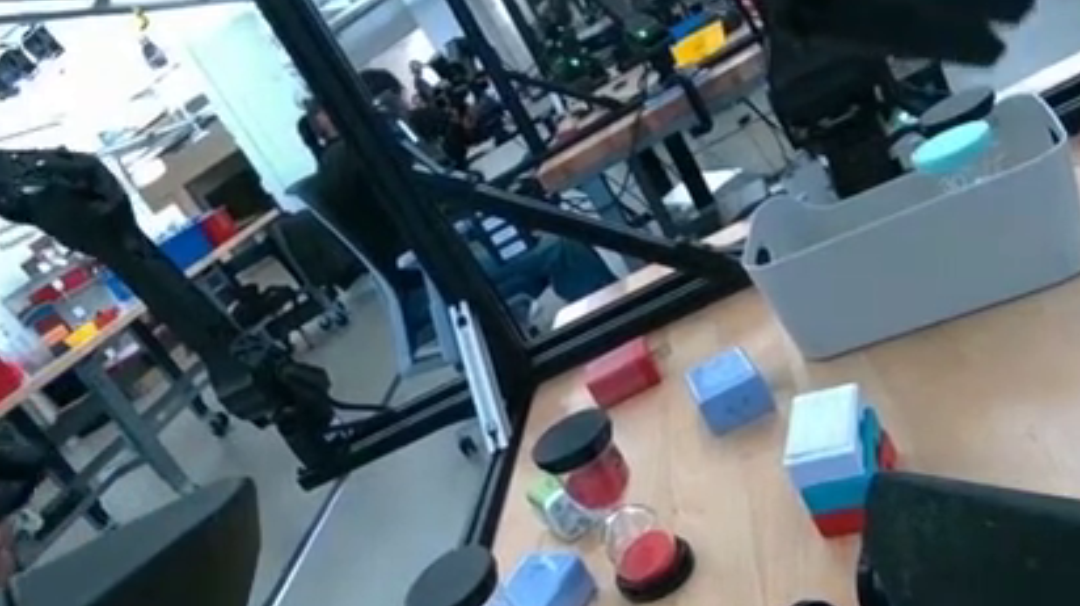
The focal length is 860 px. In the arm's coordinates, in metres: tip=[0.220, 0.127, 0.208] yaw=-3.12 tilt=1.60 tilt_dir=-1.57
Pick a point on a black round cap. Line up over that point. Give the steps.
Black round cap: pixel (452, 591)
Going straight down, the gripper lands: below the image
Offset right in the image ≈ -0.110 m
Offset up in the image ≈ 0.231 m
Image right, in the arm's axes = (cos(yaw), sin(yaw)) = (cos(-3.12), sin(-3.12)) = (-1.000, -0.022)
Image up, in the arm's axes = (-sin(yaw), cos(yaw)) = (0.022, -1.000)
Move = offset right * image right + offset up * image up = -0.110 * (-1.000, -0.022) + 0.231 * (0.022, -1.000) = (0.115, -0.229) m
New position = tip + move = (0.220, 0.127) + (0.115, -0.229) = (0.335, -0.102) m
Length of the move = sqrt(0.115^2 + (-0.229)^2) = 0.256 m
Already lined up (within 0.02 m)? 0.256 >= 0.02, so no
